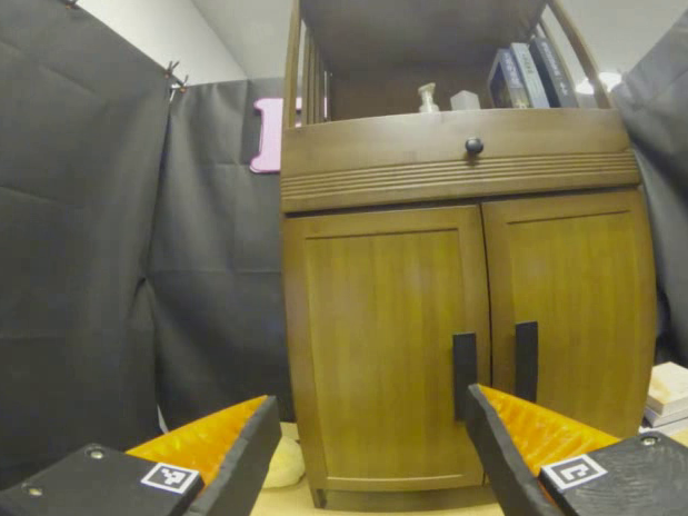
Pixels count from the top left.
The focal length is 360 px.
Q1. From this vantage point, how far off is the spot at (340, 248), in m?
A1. 0.416 metres

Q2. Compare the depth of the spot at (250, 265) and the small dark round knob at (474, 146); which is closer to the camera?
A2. The small dark round knob at (474, 146)

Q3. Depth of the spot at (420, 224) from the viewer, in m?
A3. 0.409 metres

